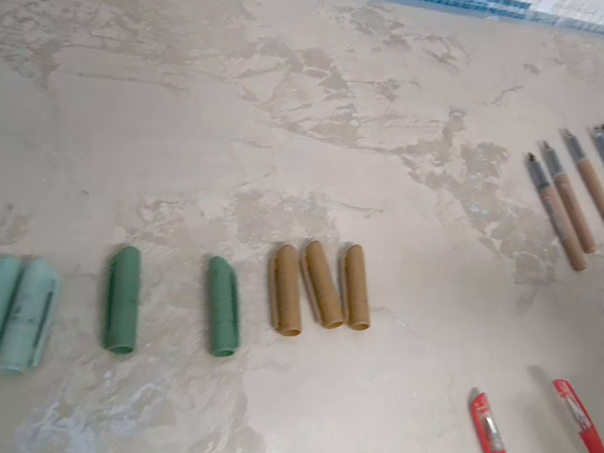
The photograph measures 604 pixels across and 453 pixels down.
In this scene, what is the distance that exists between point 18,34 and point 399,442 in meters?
0.363

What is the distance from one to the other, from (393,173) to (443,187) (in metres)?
0.048

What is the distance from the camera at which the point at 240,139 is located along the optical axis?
371 mm

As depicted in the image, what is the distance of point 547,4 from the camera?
2.036ft

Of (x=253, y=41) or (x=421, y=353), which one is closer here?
(x=421, y=353)

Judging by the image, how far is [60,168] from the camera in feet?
1.057

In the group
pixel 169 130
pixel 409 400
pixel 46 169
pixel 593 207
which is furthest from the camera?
pixel 593 207

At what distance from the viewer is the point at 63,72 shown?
1.183 ft

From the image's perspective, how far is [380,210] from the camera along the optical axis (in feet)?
1.215

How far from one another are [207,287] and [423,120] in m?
0.256

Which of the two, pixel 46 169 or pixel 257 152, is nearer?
pixel 46 169

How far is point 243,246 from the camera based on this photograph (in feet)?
1.063

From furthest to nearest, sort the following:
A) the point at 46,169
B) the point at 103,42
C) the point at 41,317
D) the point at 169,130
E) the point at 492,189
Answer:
1. the point at 492,189
2. the point at 103,42
3. the point at 169,130
4. the point at 46,169
5. the point at 41,317

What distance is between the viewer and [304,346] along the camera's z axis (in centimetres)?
29.7

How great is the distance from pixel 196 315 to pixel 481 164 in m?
0.295

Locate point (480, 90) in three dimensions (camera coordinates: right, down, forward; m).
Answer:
(0.191, -0.134, 0.489)

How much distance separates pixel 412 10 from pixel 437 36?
0.127 ft

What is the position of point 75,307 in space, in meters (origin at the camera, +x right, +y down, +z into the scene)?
(-0.123, 0.045, 0.279)

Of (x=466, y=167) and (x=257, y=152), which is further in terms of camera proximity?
(x=466, y=167)

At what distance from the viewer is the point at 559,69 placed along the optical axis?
559 mm

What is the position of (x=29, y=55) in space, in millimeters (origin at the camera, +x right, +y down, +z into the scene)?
(-178, -104, 361)

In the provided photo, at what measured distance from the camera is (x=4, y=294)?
265 millimetres

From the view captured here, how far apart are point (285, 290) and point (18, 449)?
0.155 metres
